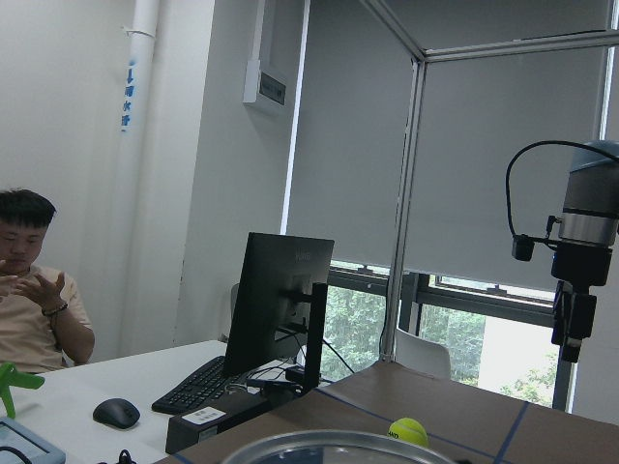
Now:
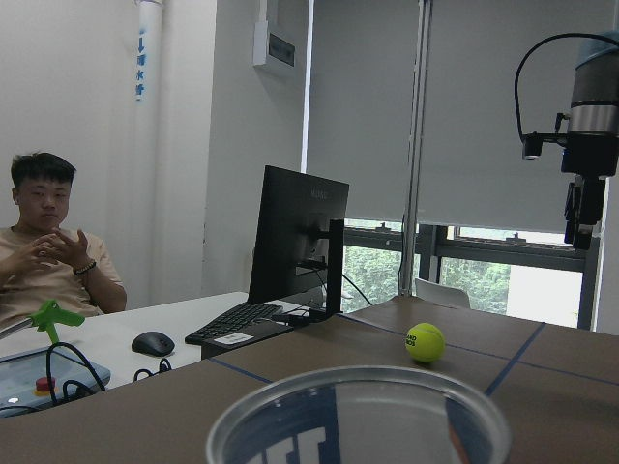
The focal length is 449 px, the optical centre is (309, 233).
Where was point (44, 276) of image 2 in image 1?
[5, 320]
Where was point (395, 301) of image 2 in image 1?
[375, 368]
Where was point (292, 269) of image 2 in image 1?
[271, 333]
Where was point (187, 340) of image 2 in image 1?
[154, 407]
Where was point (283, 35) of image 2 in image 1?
[275, 74]
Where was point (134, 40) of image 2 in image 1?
[124, 70]
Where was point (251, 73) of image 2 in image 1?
[241, 111]
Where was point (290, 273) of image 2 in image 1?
[269, 337]
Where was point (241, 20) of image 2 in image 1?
[233, 58]
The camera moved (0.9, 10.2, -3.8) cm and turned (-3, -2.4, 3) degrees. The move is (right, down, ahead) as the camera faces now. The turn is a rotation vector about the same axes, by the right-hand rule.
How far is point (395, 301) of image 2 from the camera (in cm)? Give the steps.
In image 1: (375, 368)
Lens distortion: small
With the camera's turn undone = (375, 368) rotated by (3, 2.4, -3) degrees = (400, 340)
Disparity in y = 340 - 301 = 39 px
Pixels from centre = 340 - 233 = 107 px
Depth = (focal length · move down - pixels from centre · move ahead) / disparity = (449 · 10.2 - 107 · (-3.8)) / 39 = (4579.8 - (-406.6)) / 39 = 4986.4 / 39 = 127.9 cm
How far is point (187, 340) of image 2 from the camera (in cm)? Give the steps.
In image 1: (154, 407)
Lens distortion: small
With the camera's turn undone = (154, 407) rotated by (3, 2.4, -3) degrees = (186, 386)
Disparity in y = 386 - 340 = 46 px
Pixels from centre = 386 - 233 = 153 px
Depth = (focal length · move down - pixels from centre · move ahead) / disparity = (449 · 10.2 - 153 · (-3.8)) / 46 = (4579.8 - (-581.4)) / 46 = 5161.2 / 46 = 112.2 cm
